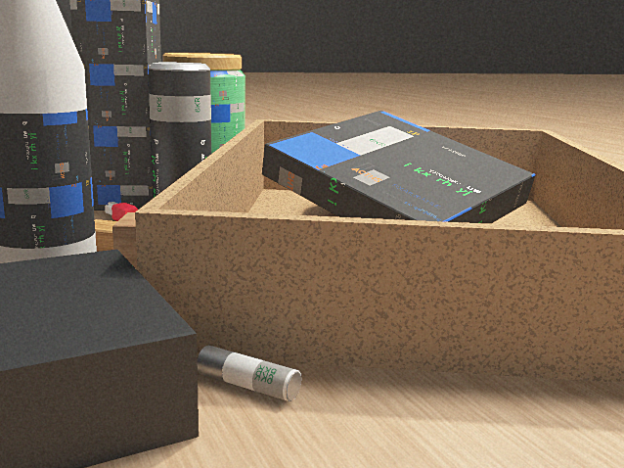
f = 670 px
Using depth, how far is the battery @ [249, 372] from the point at [240, 253] in inches? Tell me briefly. 2.3 in
Depth of the battery @ [249, 372] from the viewer in inches? Tell me briefly. Somewhere near 12.1 in.
I'd like the distance from the camera to the box @ [53, 369]. Give it in inches. Answer in a sentence. The depth is 9.3 in.
Estimate the real-world distance between the point at [251, 334] and the point at [130, 387]. Give it in inches. Tell me briefly. Straight line: 3.7 in.
Give the 3D distance separating the plug @ [119, 210] and the point at [622, 361]. Give it in inches. Tell me briefly. ~16.2 in
